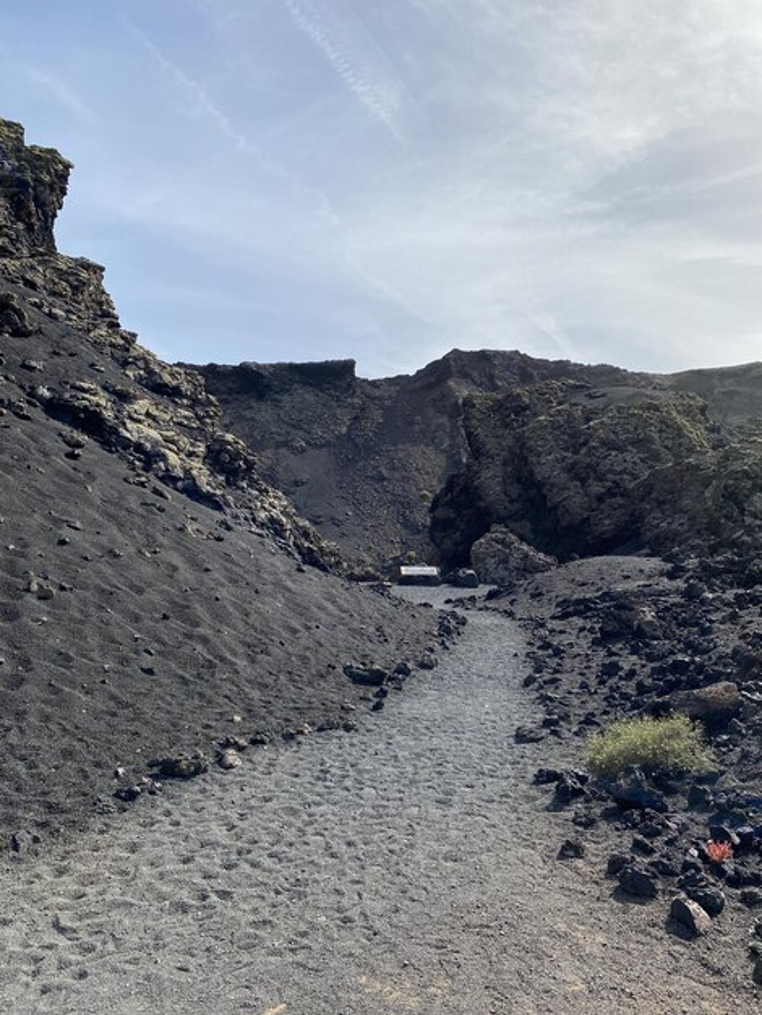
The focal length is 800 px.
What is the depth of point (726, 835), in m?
9.328
